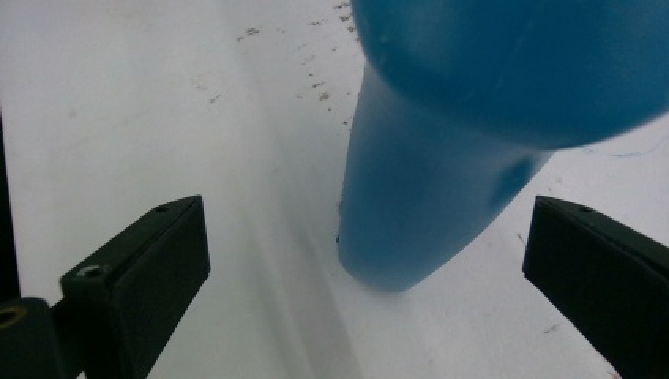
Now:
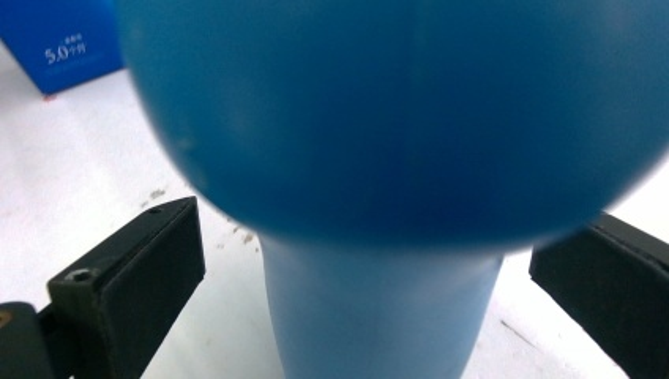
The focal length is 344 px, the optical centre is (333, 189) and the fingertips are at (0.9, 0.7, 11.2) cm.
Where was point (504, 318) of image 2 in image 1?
[520, 232]
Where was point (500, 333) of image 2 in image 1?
[513, 243]
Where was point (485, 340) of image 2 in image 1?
[497, 242]
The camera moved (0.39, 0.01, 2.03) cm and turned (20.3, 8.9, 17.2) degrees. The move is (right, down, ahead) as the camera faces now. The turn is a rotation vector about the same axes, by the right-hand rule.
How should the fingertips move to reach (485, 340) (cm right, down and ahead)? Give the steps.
In image 1: (497, 242)
Lens distortion: small
Corrected for the turn = (497, 242) rotated by (-20.3, -8.9, -17.2) degrees = (475, 322)
Disparity in y = 322 - 340 = -18 px
Pixels from centre = 322 - 189 = 133 px
Depth = (focal length * move down - pixels from centre * move ahead) / disparity = (344 * 0.01 - 133 * 2.03) / (-18) = (3.44 - 269.99) / (-18) = -266.55 / (-18) = 14.8 cm
Right of the camera = (x - centre x) * depth / focal length = (485 - 333) * 14.8 / 344 = 6.5 cm
Down from the camera = (y - centre y) * depth / focal length = (340 - 189) * 14.8 / 344 = 6.5 cm
Offset = (right, down, depth) - fingertips = (6.5, 6.5, 14.8) - (0.9, 0.7, 11.2) = (5.6, 5.8, 3.6) cm
Is that point where the fingertips would close? no
